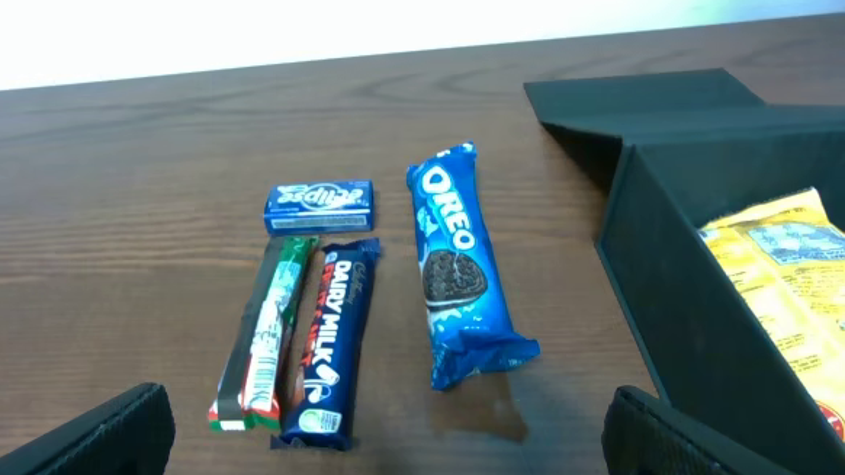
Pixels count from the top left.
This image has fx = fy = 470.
Input: vertical offset, wrist-cam image, gripper line to the dark blue wrapper located at (x=317, y=424)
Output: down 10.3 centimetres
Input: Tell me the distance between the camera and the yellow packet located at (x=776, y=244).
Output: ~24.5 centimetres
Input: Figure out whether the yellow packet located at (x=776, y=244) lies left or right of the hand.
Output: right
Input: In this wrist-cam shot, is the dark blue wrapper located at (x=317, y=424) right of the fingers? Yes or no?
Output: no
Input: tcp to the Oreo packet located at (x=478, y=346) along the approach axis, how far
Output: ~11.3 centimetres
Input: does the tool need to go right to center on the Oreo packet located at (x=478, y=346)
Yes or no?
Output: yes
